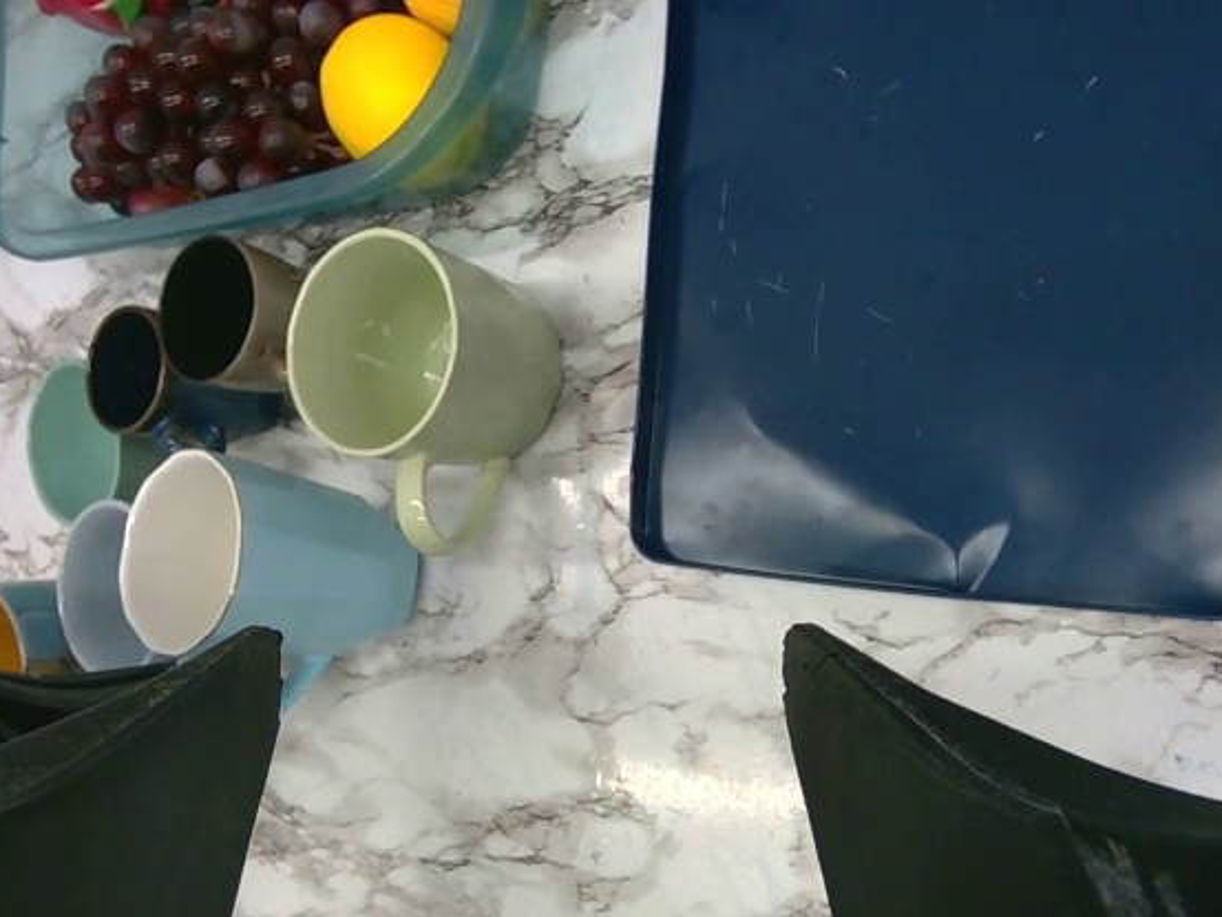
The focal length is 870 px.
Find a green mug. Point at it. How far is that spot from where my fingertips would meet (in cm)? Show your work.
Where the fingertips would meet: at (529, 650), depth ≈ 14.9 cm
Green mug: at (423, 363), depth ≈ 40.2 cm
Forward = object depth − fingertip depth = 40.2 − 14.9 = 25.3 cm
Right of the fingertips ≈ -6.0 cm
Down from the fingertips ≈ -9.9 cm
Straight-line distance = √(forward² + right² + down²) = √(25.3² + (-6.0)² + (-9.9)²) = 27.8 cm
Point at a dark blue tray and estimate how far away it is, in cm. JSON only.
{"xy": [953, 336], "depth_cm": 30.9}
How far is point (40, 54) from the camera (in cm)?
51.2
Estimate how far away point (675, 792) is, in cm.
36.5
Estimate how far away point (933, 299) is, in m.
0.313
